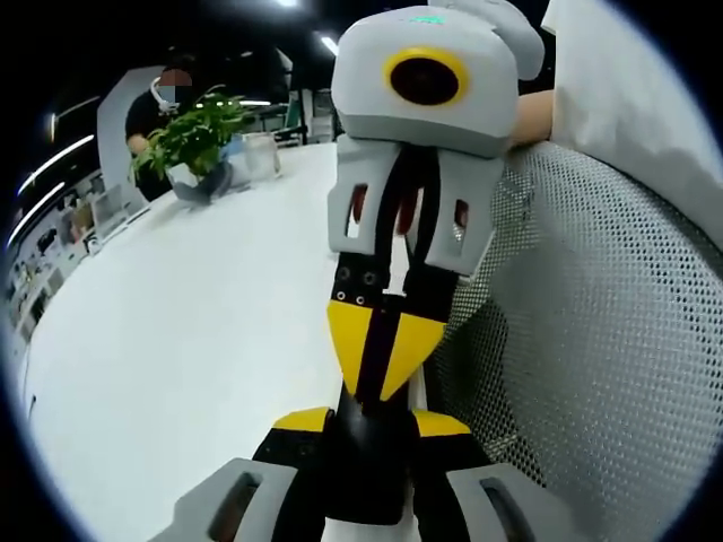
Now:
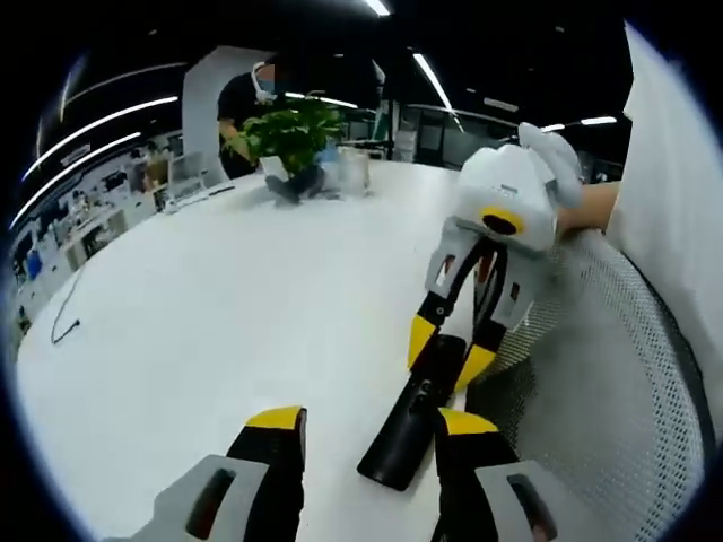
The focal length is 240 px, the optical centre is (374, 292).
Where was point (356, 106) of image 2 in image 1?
[269, 103]
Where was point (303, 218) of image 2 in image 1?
[218, 219]
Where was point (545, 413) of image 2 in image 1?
[537, 364]
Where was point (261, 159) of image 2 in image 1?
[169, 170]
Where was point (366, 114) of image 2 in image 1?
[280, 109]
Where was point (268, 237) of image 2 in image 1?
[179, 246]
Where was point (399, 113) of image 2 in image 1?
[312, 100]
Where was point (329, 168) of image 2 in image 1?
[236, 161]
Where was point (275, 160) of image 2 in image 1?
[182, 168]
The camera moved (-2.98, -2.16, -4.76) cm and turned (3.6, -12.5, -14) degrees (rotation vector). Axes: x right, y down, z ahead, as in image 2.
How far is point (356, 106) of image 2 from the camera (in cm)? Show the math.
In image 1: (269, 103)
Lens distortion: too large to triangulate
Depth by eye ≈ 503.6 cm
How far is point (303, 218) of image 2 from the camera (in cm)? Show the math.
In image 1: (218, 219)
Lens distortion: too large to triangulate
Depth by eye ≈ 49.5 cm
